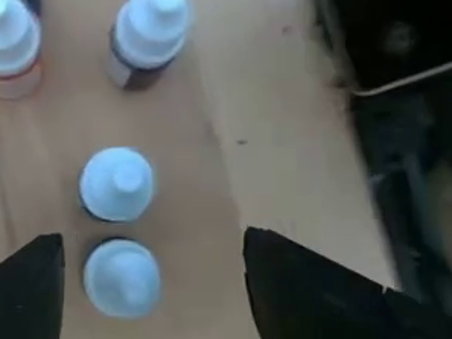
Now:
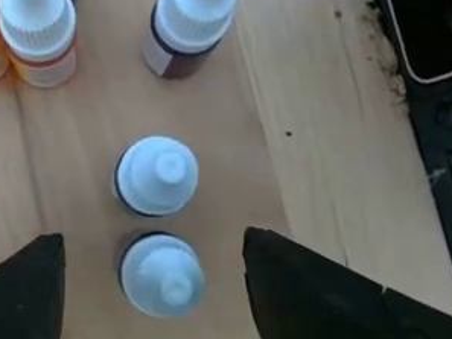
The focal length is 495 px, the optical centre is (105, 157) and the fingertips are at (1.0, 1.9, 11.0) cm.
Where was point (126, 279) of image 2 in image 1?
[89, 281]
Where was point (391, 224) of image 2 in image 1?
[337, 225]
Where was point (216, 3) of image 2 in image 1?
[170, 24]
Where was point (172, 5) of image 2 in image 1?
[130, 25]
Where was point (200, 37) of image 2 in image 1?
[156, 54]
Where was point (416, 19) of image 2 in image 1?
[354, 37]
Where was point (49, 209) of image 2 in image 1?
[15, 215]
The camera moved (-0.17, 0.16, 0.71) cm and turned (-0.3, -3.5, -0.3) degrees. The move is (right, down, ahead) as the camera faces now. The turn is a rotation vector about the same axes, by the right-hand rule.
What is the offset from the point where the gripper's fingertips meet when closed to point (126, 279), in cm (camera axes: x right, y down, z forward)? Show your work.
Match in image 1: (89, 281)
Lens distortion: small
Without the rotation = (89, 281) rotated by (0.3, 3.5, 0.3) degrees = (119, 278)
Disparity in x = 119 - 126 = -7 px, too small to triangulate
Estimated depth ~ 10.3 cm
Right of the camera = (x - centre x) * depth / focal length = (126 - 105) * 10.3 / 495 = 0.4 cm
Down from the camera = (y - centre y) * depth / focal length = (279 - 157) * 10.3 / 495 = 2.5 cm
From the fingertips = (right, down, depth) - fingertips = (0.4, 2.5, 10.3) - (1.0, 1.9, 11.0) = (-0.6, 0.6, -0.7) cm
If I closed now, would that point be between the fingertips? yes
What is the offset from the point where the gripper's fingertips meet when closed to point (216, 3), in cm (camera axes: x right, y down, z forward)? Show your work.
Match in image 1: (170, 24)
Lens distortion: small
Without the rotation = (170, 24) rotated by (0.3, 3.5, 0.3) degrees = (202, 20)
Disparity in y = 20 - 3 = 17 px
Pixels from centre = 20 - 157 = -137 px
Depth = (focal length * move down - pixels from centre * move ahead) / disparity = (495 * 0.16 - (-137) * 0.71) / 17 = (79.2 - (-97.27)) / 17 = 176.47 / 17 = 10.4 cm
Right of the camera = (x - centre x) * depth / focal length = (216 - 105) * 10.4 / 495 = 2.3 cm
Down from the camera = (y - centre y) * depth / focal length = (3 - 157) * 10.4 / 495 = -3.2 cm
From the fingertips = (right, down, depth) - fingertips = (2.3, -3.2, 10.4) - (1.0, 1.9, 11.0) = (1.3, -5.1, -0.6) cm
If I closed now, would that point be between the fingertips? no
